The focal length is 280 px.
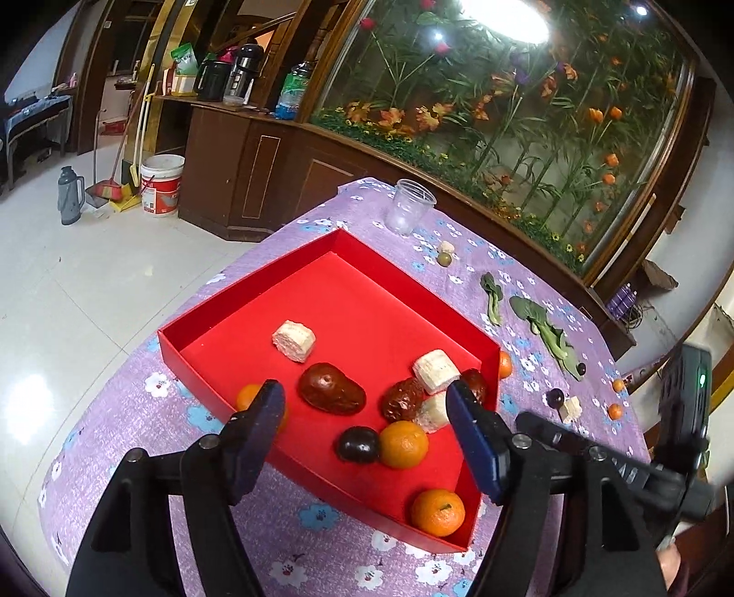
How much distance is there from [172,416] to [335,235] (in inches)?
9.80

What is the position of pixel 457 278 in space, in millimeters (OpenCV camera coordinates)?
(154, -51, 456)

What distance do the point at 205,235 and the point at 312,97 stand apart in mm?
958

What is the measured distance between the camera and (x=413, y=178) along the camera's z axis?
1210 mm

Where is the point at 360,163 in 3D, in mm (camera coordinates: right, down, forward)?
(-26, -694, 1218)

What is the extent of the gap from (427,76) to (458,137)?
34.4 cm

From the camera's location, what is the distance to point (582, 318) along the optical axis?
2.193 feet

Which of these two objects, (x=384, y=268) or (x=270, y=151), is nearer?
(x=384, y=268)

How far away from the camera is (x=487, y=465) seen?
0.224 feet

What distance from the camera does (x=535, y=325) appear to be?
453 mm

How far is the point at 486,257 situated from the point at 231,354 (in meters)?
0.597

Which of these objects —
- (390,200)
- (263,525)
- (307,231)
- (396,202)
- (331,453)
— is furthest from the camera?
(390,200)

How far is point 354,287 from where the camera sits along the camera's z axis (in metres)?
0.302

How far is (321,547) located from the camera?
123mm

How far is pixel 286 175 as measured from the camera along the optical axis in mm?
1324

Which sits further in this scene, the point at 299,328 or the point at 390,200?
the point at 390,200

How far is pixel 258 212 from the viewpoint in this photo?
1.440m

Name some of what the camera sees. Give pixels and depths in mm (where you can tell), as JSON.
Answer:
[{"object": "dark plum", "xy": [358, 443], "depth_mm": 159}, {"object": "green olive", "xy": [444, 260], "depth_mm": 460}, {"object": "red tray", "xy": [285, 285], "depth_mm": 256}, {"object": "clear plastic cup", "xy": [408, 207]}]
